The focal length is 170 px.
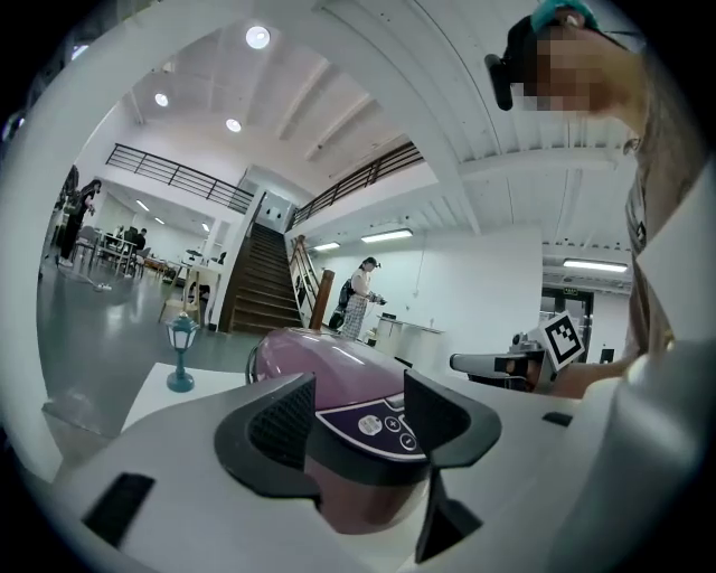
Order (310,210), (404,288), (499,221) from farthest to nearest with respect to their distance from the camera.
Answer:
(310,210)
(404,288)
(499,221)

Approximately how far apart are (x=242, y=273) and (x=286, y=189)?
626.0 cm

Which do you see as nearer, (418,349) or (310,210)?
(418,349)

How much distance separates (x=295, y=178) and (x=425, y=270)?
6423 mm

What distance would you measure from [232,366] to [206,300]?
2418mm

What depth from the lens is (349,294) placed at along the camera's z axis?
8.418ft

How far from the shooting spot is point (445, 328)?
247.3 cm

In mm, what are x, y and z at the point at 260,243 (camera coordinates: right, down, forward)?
(-2797, -1324, 4394)

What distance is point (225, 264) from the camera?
6.038ft

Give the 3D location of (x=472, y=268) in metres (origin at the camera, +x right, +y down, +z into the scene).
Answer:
(1.810, -0.337, 2.361)

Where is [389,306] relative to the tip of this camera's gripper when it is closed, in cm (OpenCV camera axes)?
(63.9, 28.2, 324.0)

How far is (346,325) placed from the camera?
252.5cm

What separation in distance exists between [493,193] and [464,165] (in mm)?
631

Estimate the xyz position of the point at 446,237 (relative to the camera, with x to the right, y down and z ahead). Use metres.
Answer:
(1.606, -0.930, 2.774)

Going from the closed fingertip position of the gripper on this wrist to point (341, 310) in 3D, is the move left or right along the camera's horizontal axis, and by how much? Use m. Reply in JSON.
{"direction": "left", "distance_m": 0.252}

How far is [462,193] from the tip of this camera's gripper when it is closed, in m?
2.276

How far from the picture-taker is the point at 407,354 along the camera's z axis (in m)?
2.729

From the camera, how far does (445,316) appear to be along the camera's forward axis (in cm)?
252.0

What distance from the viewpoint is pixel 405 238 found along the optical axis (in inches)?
135.71

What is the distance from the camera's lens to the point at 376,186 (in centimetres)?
246.8

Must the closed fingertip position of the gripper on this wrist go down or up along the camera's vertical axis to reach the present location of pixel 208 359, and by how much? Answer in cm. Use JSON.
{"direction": "down", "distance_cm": 58.8}

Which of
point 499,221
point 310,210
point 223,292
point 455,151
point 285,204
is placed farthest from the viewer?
point 285,204

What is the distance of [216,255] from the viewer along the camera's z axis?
15.686ft

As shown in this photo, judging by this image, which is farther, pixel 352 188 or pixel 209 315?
pixel 352 188

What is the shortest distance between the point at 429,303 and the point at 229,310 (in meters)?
3.036

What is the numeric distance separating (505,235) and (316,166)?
751.9 cm

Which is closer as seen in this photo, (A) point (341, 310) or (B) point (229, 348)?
(B) point (229, 348)
